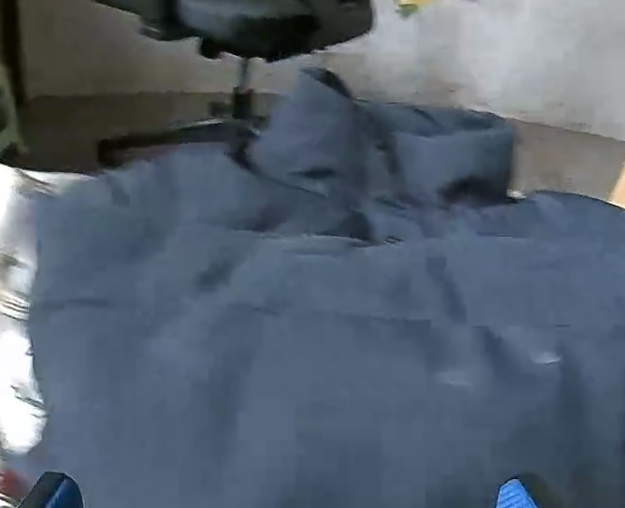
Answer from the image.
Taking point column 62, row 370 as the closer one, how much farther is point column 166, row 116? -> Looks like 1.342 metres.
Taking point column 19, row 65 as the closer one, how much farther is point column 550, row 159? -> Looks like 0.305 metres.
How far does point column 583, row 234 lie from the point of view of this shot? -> About 0.416 metres from the camera.
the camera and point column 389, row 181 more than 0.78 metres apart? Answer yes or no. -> no
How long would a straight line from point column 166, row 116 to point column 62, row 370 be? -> I get 1.455 metres.
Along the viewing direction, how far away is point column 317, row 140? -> Roughly 0.419 metres.
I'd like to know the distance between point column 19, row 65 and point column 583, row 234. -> Roughly 1.685 metres.
